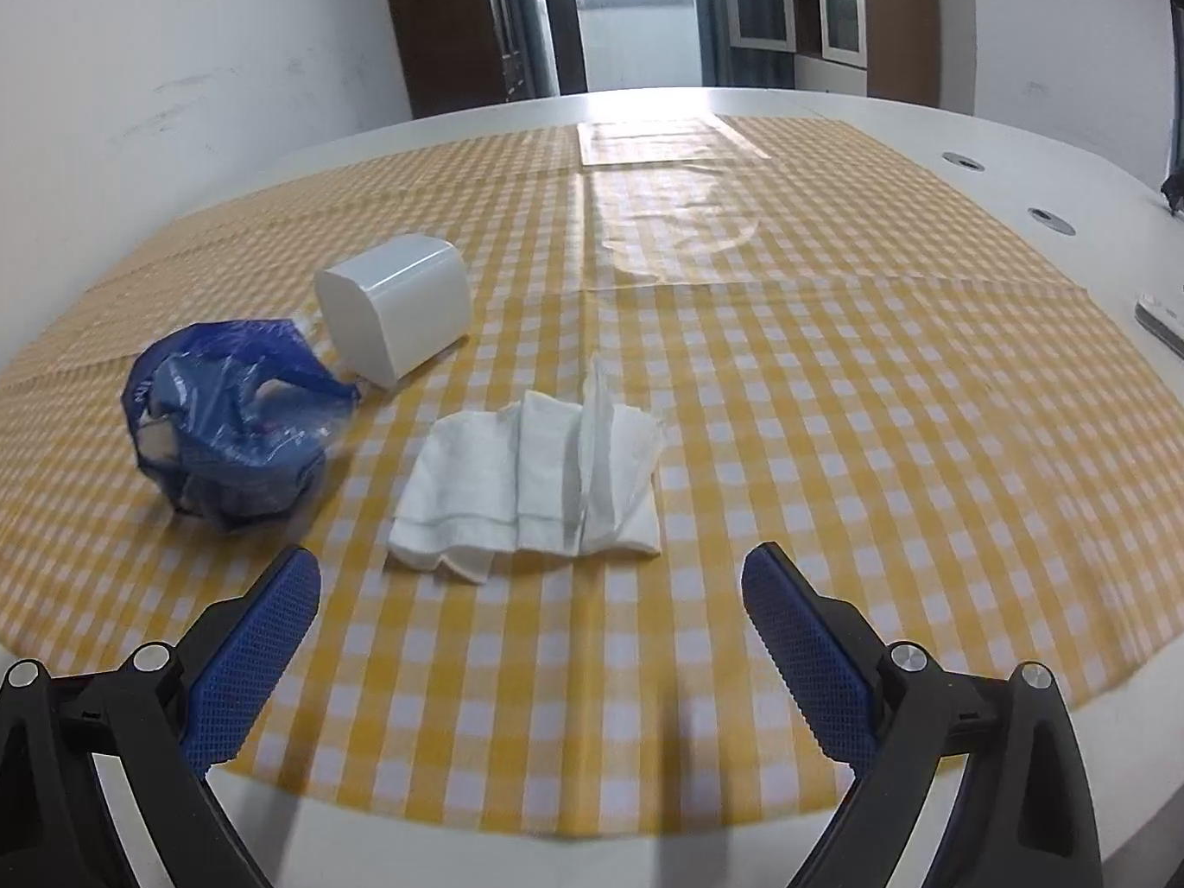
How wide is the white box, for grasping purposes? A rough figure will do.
0.08 m
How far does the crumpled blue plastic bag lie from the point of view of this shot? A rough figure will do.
0.17 m
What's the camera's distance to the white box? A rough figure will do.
0.24 m
